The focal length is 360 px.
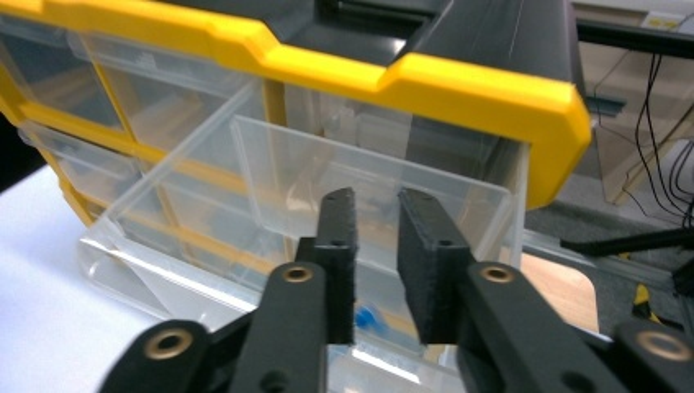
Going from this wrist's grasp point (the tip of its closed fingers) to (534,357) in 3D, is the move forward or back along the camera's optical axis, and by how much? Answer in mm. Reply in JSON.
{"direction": "back", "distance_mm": 62}

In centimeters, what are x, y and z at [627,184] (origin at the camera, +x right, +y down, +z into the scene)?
(107.7, -4.6, 134.9)

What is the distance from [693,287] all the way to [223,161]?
4.871 feet

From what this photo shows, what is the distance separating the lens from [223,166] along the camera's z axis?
5.98 inches

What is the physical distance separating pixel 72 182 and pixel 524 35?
39.3 centimetres

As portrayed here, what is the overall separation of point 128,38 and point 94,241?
131 mm

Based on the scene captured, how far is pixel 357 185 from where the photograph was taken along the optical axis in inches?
5.65

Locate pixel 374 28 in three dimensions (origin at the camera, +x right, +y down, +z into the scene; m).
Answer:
(0.014, -0.085, 0.179)

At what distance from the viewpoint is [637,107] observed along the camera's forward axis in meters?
1.175

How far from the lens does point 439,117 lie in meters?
0.134

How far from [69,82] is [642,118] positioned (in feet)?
5.040

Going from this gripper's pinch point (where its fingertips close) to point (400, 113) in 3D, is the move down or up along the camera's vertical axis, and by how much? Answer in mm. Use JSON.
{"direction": "up", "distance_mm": 43}

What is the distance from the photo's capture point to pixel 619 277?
3.832 feet

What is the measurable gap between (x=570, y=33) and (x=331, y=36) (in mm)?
110

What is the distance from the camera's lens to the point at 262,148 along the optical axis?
0.504 feet

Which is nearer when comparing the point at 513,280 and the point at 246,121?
the point at 513,280

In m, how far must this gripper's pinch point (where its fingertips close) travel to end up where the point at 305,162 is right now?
0.051

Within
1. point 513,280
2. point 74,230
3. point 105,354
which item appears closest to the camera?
point 513,280

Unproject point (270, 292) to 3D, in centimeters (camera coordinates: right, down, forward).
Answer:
(-1.4, 1.8, 6.5)

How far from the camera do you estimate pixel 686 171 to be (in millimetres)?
1295

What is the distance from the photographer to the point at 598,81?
1.165m

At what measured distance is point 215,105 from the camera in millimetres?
195

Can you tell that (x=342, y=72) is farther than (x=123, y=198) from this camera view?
Yes

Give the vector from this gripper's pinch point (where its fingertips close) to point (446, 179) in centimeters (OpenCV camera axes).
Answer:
(2.7, -1.3, 1.5)

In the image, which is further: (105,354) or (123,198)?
(105,354)

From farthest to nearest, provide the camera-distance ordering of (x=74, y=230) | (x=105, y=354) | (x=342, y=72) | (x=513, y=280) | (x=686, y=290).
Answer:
1. (x=686, y=290)
2. (x=74, y=230)
3. (x=105, y=354)
4. (x=342, y=72)
5. (x=513, y=280)

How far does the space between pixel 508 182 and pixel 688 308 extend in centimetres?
141.8
